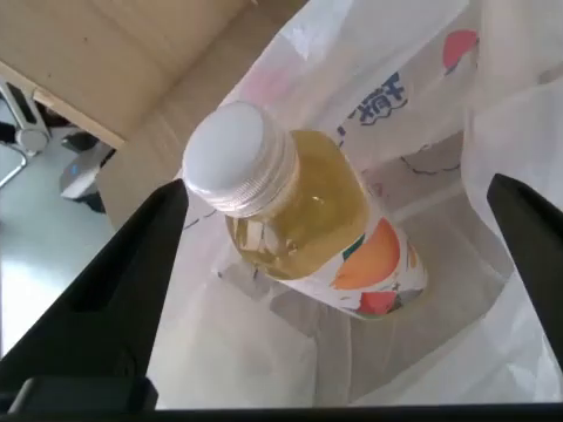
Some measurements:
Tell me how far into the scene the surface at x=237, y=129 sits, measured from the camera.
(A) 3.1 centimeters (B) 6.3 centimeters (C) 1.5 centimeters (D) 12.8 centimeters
D
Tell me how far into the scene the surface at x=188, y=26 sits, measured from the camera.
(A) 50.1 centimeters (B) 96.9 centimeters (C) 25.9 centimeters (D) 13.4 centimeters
A
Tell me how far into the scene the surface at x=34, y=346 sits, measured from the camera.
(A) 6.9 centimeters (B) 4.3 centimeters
A
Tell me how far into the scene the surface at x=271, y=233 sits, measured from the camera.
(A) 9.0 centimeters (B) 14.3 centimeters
B
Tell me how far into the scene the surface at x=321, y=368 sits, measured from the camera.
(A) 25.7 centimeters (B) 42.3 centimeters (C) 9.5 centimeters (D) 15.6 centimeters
A
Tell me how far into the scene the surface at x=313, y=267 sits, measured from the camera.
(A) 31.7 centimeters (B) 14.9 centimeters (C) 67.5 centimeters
B
